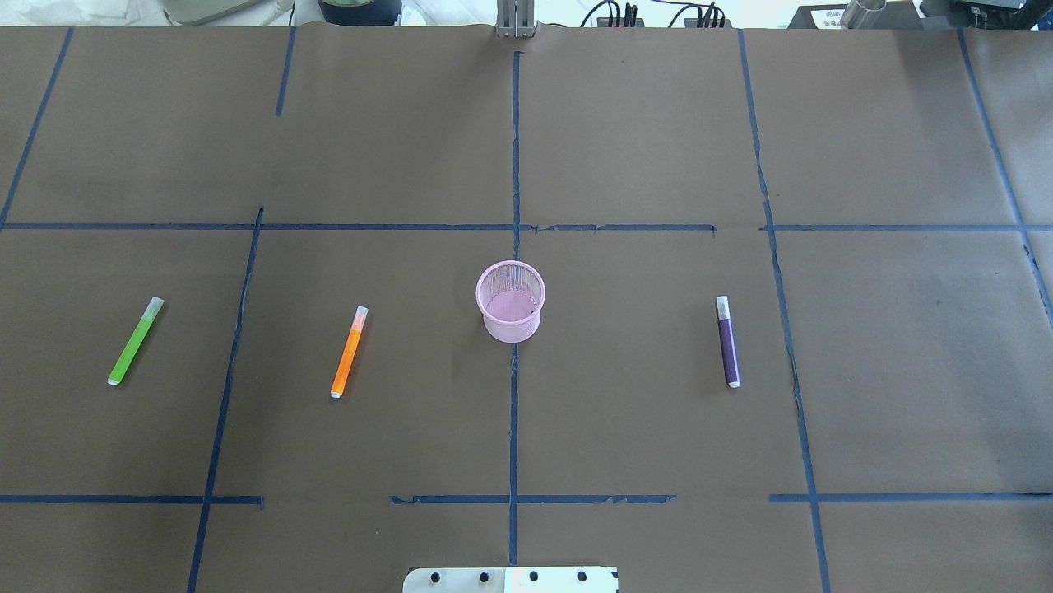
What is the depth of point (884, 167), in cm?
94.1
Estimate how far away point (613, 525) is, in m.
0.75
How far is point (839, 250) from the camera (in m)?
0.89
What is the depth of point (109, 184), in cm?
92.2
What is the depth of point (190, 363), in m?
0.82
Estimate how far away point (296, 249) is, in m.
0.89
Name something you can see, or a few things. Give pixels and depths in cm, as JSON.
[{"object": "steel cup", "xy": [855, 16], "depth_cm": 107.7}, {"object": "aluminium frame post", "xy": [515, 18], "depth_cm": 99.0}, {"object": "blue pot with lid", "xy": [347, 12], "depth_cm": 109.9}, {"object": "purple highlighter pen", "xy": [729, 350], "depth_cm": 82.4}]
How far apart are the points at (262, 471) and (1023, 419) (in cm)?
104.3
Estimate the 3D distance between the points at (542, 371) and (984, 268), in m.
0.70
